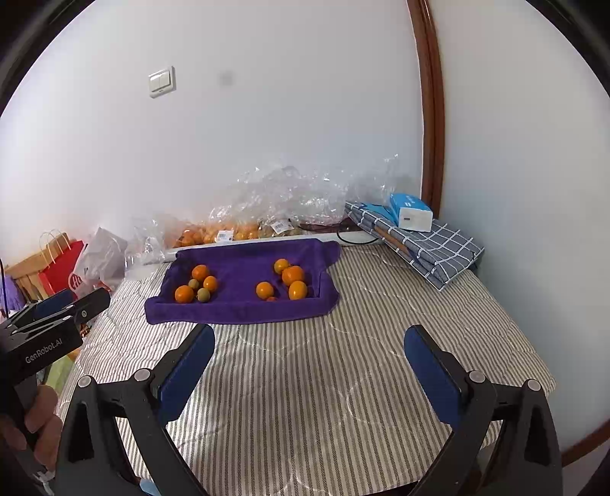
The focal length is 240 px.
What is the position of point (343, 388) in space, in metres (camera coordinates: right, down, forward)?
(0.044, 0.168, 0.273)

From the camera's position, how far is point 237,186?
25.29 inches

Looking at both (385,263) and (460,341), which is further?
(385,263)

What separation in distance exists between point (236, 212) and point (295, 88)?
396 mm

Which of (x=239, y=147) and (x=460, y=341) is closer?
(x=460, y=341)

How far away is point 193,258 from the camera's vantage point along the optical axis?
535 millimetres

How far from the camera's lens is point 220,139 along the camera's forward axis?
1.873 ft

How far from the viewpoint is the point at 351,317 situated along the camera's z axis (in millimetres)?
381

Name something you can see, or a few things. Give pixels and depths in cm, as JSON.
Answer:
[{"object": "purple towel", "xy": [244, 311], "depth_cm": 37.3}]

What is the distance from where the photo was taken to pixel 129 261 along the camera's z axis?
1.464 ft

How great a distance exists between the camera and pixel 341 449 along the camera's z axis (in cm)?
20.1

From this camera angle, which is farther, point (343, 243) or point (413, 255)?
point (343, 243)

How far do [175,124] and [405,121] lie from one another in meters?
0.689

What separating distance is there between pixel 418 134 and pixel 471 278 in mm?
476

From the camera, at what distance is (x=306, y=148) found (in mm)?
618

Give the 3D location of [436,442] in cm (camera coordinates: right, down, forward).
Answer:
(15.1, 21.7, 18.4)

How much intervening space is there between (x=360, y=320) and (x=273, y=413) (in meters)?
0.202

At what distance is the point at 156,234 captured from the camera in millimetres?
513
